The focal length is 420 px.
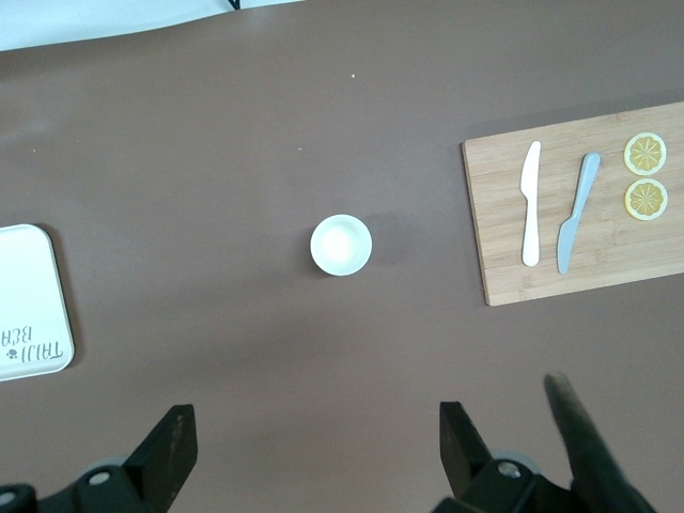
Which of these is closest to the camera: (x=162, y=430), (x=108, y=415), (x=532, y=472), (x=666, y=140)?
(x=532, y=472)

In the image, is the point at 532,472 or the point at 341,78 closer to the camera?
the point at 532,472

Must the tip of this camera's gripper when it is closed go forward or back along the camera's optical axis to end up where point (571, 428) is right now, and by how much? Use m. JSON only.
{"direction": "back", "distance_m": 0.050}

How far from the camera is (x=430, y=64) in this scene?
57.7cm

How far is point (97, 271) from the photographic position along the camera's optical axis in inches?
23.73

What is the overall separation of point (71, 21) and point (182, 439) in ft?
2.148

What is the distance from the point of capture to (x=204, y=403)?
612 mm

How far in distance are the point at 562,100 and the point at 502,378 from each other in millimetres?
406

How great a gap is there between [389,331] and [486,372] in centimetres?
15.5

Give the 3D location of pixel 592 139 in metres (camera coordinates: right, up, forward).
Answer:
(0.343, 0.164, 0.567)

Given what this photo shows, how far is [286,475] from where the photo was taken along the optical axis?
61.6cm

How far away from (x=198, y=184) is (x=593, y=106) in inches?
22.50

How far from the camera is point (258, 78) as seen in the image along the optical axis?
582 mm

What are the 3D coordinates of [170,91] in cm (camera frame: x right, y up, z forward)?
(-24.8, 23.8, 58.5)

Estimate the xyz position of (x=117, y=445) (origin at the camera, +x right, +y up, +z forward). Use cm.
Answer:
(-34.3, -28.2, 61.7)

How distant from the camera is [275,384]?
23.95 inches

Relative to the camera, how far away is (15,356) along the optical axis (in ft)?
1.992

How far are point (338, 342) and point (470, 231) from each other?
24.9 centimetres

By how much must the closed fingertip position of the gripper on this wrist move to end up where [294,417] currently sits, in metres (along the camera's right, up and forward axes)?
(-0.063, -0.176, 0.447)

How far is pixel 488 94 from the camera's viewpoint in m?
0.578

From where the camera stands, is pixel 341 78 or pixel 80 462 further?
pixel 80 462

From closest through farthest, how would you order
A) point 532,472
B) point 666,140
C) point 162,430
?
1. point 532,472
2. point 162,430
3. point 666,140

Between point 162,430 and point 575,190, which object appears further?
point 575,190

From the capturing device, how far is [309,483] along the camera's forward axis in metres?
0.616

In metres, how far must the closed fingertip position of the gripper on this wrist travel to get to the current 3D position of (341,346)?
0.446

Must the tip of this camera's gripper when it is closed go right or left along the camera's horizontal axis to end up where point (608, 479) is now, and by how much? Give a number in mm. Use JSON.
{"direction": "right", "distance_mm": 71}

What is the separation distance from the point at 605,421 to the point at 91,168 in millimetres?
839
